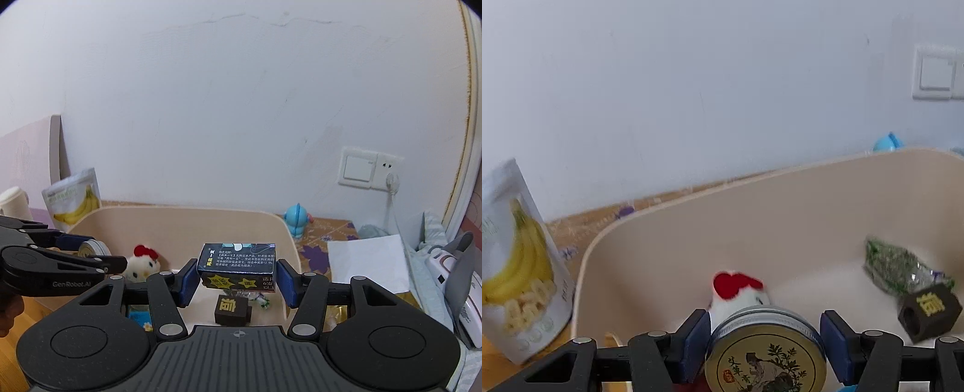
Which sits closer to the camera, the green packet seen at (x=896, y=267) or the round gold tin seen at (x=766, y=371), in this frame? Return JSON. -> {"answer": "round gold tin"}
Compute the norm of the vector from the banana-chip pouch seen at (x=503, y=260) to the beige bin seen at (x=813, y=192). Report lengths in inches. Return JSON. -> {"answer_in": 10.2}
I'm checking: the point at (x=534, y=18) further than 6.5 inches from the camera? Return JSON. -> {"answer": true}
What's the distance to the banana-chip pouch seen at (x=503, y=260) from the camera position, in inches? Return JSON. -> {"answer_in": 9.6}
